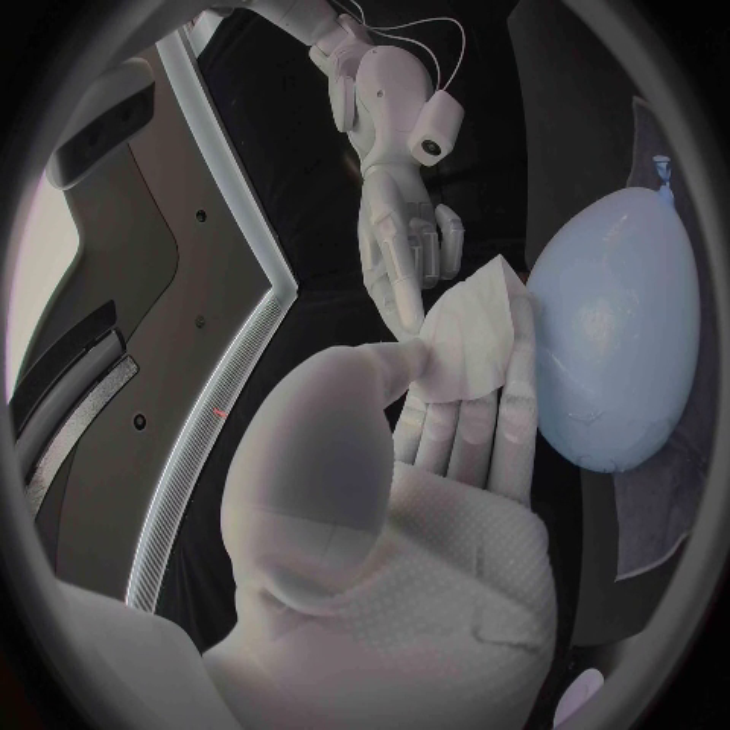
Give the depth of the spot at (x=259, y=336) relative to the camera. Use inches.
It's roughly 54 in from the lens.
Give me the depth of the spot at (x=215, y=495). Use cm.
Estimated at 92 cm.
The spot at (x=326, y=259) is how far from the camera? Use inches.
Its depth is about 55 in.
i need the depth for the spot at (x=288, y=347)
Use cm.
Estimated at 133 cm.
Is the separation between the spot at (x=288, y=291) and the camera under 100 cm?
no
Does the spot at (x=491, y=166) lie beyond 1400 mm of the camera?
no
